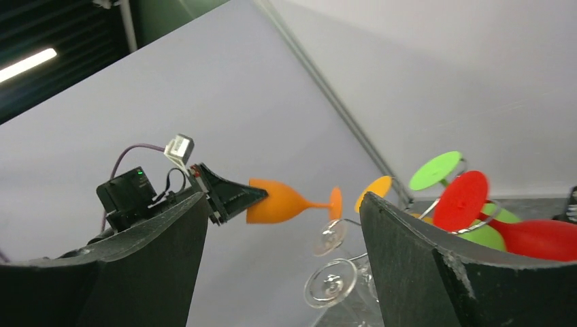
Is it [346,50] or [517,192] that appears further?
[346,50]

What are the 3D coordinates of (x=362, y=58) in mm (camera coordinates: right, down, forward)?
(217, -306, 845)

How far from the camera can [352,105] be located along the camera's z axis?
1.005 metres

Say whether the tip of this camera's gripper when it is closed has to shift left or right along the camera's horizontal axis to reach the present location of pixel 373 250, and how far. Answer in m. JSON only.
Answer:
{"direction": "right", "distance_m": 0.039}

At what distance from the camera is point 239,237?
87.1 cm

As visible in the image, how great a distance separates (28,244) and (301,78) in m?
0.872

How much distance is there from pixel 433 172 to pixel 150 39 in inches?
108.78

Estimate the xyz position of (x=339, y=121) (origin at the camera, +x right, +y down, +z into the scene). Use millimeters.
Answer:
(187, -152, 1043)

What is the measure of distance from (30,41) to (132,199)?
235.5cm

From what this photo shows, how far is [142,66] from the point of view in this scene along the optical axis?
2.684 feet

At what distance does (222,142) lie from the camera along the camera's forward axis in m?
0.882

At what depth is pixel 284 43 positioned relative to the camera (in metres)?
0.993

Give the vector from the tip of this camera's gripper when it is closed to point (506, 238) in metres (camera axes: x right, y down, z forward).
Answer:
(0.216, 0.055, 0.136)

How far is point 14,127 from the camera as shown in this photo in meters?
0.699

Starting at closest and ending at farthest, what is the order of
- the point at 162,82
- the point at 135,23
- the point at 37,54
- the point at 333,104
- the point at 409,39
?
the point at 409,39
the point at 162,82
the point at 333,104
the point at 37,54
the point at 135,23

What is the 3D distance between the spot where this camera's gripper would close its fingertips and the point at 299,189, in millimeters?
813

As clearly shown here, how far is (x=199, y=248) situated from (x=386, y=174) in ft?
3.360

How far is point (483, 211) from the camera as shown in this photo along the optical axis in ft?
0.863

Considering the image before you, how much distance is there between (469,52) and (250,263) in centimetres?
77.3

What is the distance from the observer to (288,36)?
0.985m

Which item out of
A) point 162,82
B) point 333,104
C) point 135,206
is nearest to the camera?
point 135,206

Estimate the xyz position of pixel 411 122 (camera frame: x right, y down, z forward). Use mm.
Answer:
(366, -124, 860)

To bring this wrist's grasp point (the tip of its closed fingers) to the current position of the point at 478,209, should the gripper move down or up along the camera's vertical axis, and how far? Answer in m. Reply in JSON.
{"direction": "down", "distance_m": 0.023}

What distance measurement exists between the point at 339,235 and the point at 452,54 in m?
0.511

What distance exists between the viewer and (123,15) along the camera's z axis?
2.262 meters

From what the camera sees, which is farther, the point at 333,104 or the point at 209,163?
the point at 333,104

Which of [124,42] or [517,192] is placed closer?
[517,192]
